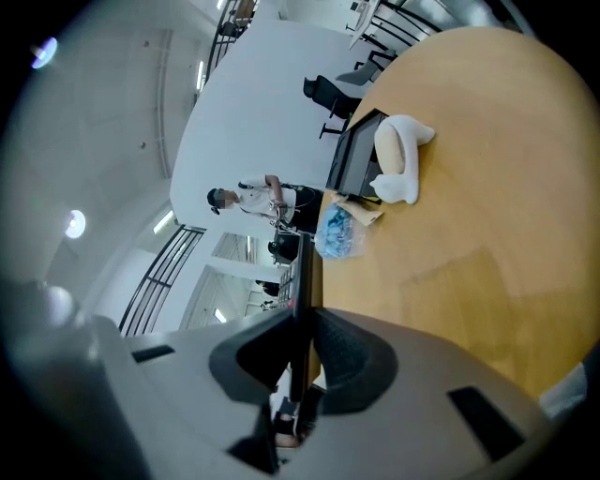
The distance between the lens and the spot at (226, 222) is 2.80 m.
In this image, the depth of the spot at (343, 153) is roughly 0.40 m.
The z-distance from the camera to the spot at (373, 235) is 0.32 m.
